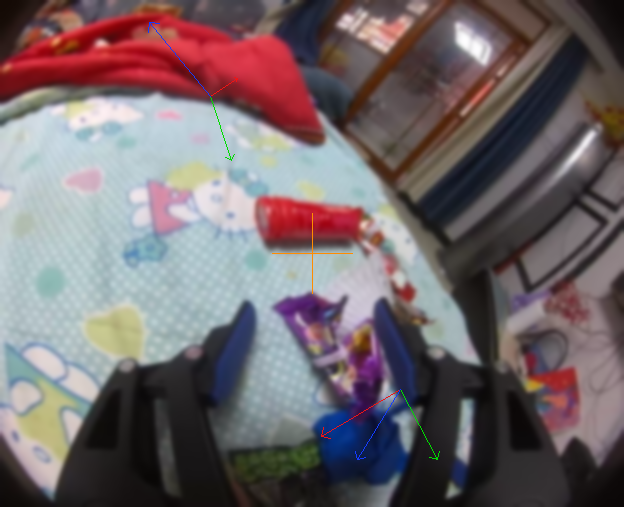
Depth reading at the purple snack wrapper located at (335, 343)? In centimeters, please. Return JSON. {"value_cm": 12.4}
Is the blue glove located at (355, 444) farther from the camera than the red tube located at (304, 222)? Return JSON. {"value": false}
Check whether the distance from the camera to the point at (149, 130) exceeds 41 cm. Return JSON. {"value": false}
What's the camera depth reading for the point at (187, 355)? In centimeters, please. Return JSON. {"value_cm": 7.1}
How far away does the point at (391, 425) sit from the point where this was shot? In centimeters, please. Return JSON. {"value_cm": 10.3}
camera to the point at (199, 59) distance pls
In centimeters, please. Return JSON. {"value_cm": 21.0}
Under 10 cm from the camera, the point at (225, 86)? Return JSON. {"value": false}
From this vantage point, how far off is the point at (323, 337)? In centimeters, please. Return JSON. {"value_cm": 12.8}
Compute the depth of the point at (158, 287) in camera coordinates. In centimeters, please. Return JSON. {"value_cm": 11.2}
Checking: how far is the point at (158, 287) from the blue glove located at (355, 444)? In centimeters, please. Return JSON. {"value_cm": 13.2}
